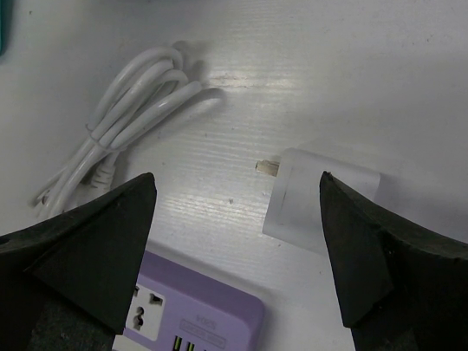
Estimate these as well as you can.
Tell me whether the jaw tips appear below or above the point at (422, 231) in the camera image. Above.
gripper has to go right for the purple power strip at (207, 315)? Nope.
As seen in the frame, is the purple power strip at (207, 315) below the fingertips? Yep.
